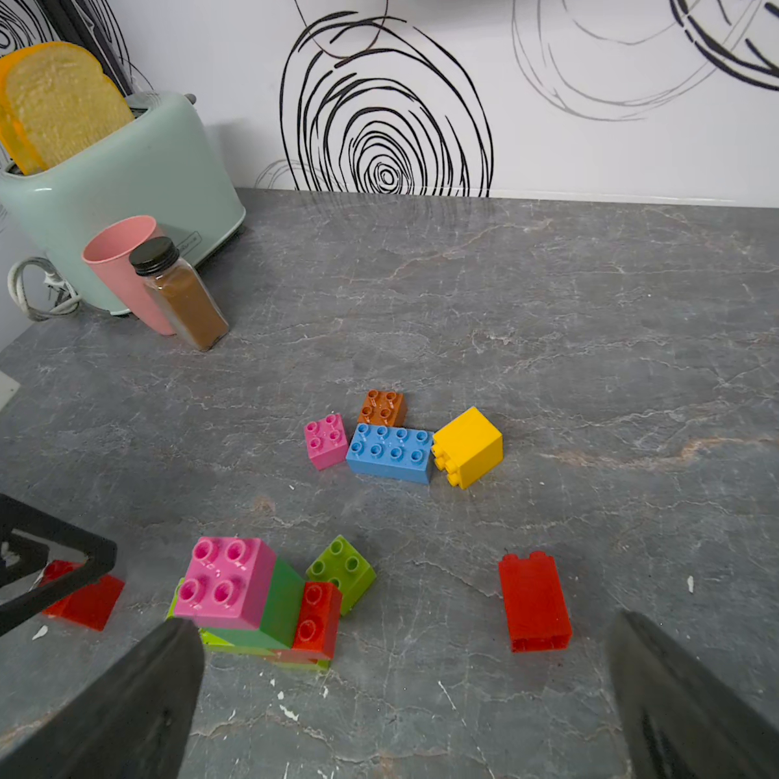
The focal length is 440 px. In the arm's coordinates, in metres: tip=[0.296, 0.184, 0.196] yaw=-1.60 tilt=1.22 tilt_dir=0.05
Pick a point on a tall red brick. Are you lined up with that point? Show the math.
Tall red brick: at (533, 603)
Where the gripper would land if lowered vertically: (477, 743)
Error right in the image ≈ 0.038 m
Error up in the image ≈ 0.053 m
Image right, in the arm's axes = (cos(yaw), sin(yaw)) = (cos(-1.60), sin(-1.60)) = (-0.029, -1.000)
Image up, in the arm's axes = (-sin(yaw), cos(yaw)) = (1.000, -0.029)
Move = error right × image right + error up × image up = 0.038 × (-0.029, -1.000) + 0.053 × (1.000, -0.029) = (0.052, -0.040) m
Target = tip + move = (0.296, 0.184) + (0.052, -0.040) = (0.348, 0.144) m
Distance to move = √(0.052² + (-0.040)²) = 0.066 m
Lined up (within 0.02 m)? 0.066 ≥ 0.02, so no
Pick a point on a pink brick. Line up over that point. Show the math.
Pink brick: at (232, 586)
Where the gripper would land if lowered vertically: (477, 743)
Error right in the image ≈ -0.087 m
Error up in the image ≈ 0.038 m
Image right, in the arm's axes = (cos(yaw), sin(yaw)) = (cos(-1.60), sin(-1.60)) = (-0.029, -1.000)
Image up, in the arm's axes = (-sin(yaw), cos(yaw)) = (1.000, -0.029)
Move = error right × image right + error up × image up = -0.087 × (-0.029, -1.000) + 0.038 × (1.000, -0.029) = (0.041, 0.086) m
Target = tip + move = (0.296, 0.184) + (0.041, 0.086) = (0.337, 0.270) m
Distance to move = √(0.041² + 0.086²) = 0.095 m
Lined up before the move (within 0.02 m)? 0.095 ≥ 0.02, so no
